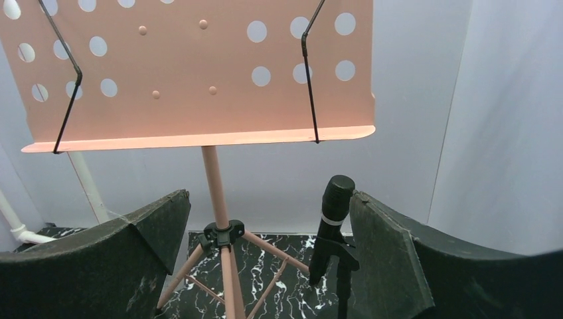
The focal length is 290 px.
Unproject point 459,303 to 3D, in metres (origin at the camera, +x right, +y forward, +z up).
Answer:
(0.037, 0.060, -0.030)

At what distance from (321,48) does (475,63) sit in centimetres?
42.2

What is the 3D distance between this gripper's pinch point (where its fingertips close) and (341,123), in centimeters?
18.1

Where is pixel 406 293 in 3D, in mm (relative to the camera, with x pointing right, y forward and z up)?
(36, 83, -38)

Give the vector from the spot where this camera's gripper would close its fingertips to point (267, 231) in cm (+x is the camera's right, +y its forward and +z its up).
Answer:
(-3.4, 71.0, -18.8)

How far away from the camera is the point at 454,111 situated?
0.63 metres

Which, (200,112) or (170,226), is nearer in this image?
(170,226)

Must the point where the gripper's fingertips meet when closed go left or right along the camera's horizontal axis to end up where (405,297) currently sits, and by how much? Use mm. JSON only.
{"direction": "right", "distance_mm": 44}

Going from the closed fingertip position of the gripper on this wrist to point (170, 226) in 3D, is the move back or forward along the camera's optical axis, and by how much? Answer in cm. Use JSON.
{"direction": "back", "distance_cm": 2.4}

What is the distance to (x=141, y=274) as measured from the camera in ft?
0.33

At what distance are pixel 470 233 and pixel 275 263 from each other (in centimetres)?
43.8

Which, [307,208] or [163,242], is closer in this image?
[163,242]

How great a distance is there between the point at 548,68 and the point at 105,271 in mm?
516

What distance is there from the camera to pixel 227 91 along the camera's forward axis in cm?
30.3

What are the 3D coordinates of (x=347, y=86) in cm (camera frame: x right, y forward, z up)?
(6.6, 29.2, 7.7)

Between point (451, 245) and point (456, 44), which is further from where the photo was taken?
point (456, 44)

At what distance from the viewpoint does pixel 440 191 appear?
70.5 centimetres

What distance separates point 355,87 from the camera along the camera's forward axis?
0.955 ft

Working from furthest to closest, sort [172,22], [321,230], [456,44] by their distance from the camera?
1. [456,44]
2. [321,230]
3. [172,22]

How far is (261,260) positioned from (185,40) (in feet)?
1.93

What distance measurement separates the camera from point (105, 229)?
9.1 centimetres

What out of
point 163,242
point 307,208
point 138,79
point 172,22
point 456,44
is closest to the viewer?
point 163,242

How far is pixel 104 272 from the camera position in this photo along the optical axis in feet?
0.26

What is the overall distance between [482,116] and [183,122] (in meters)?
0.52

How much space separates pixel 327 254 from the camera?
47.3 cm

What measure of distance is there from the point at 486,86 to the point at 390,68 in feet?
0.62

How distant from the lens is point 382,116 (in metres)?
0.68
